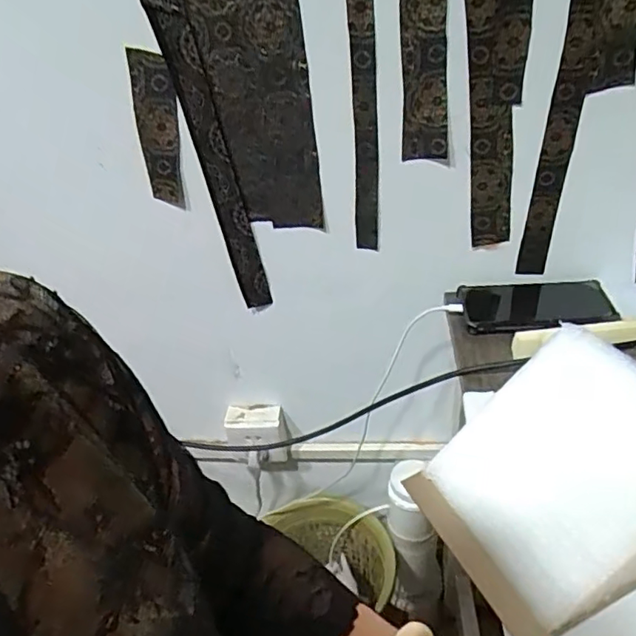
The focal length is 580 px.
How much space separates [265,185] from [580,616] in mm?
522

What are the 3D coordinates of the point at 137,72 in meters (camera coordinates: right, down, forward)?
(-0.191, -0.261, 0.615)

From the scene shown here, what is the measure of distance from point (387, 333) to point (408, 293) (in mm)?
70

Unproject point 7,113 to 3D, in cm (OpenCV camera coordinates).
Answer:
(-39.2, -25.8, 73.0)

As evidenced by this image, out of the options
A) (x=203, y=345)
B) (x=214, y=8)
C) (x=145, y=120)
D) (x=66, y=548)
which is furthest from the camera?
(x=203, y=345)

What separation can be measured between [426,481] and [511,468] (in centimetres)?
7.4

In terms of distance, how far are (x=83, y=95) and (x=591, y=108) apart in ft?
1.83

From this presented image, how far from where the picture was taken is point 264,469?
1007 mm

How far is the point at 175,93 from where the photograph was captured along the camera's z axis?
62.4 cm

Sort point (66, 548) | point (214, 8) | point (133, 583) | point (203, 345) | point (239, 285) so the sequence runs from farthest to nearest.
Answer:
point (203, 345) → point (239, 285) → point (214, 8) → point (133, 583) → point (66, 548)

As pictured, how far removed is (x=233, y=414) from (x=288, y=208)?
36.6 cm

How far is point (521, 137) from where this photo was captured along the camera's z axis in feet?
2.06

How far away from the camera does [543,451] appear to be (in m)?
0.47

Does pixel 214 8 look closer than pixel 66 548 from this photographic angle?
No

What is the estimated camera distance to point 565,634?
403 mm

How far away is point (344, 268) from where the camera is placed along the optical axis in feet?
2.44

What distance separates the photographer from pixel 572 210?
2.217 ft

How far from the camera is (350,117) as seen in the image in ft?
2.09

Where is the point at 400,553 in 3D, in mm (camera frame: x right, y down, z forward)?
(134, 384, 944)

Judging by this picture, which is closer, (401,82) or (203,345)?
(401,82)

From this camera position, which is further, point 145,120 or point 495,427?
point 145,120

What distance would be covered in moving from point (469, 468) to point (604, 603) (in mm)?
136

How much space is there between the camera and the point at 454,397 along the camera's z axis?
34.99 inches
